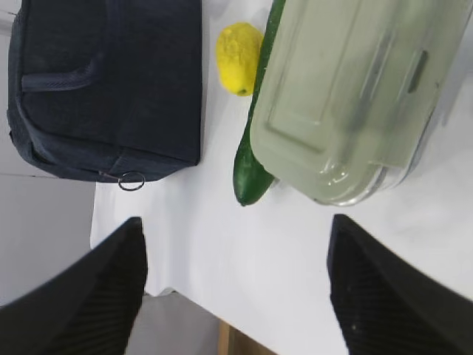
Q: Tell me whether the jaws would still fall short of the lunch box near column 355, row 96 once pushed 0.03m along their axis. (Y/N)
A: Y
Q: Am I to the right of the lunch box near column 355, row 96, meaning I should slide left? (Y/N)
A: N
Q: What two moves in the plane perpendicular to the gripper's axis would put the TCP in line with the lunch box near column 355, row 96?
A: 0.057m right and 0.033m up
